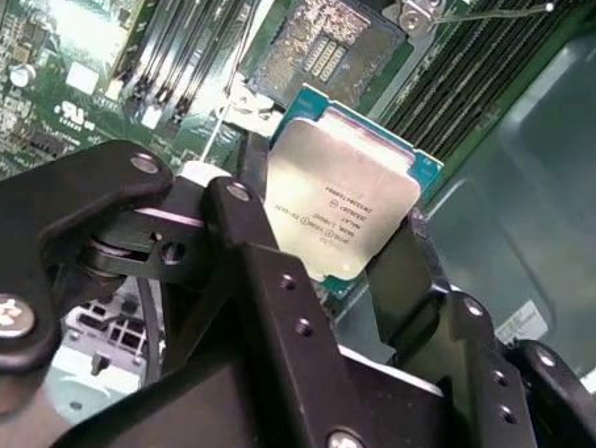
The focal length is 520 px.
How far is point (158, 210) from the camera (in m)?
0.102
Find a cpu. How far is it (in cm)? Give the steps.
Position in the image: (344, 198)
Edges: (269, 154), (393, 230)
Size in pixels = √((393 − 269)² + (230 − 154)²) = 145 px
Physical size ≈ 4.2 cm
Depth = focal length × physical size ÷ size in pixels = 520 × 4.2 ÷ 145 = 15.1 cm
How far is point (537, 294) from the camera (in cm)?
18.8
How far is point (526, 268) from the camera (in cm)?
19.9
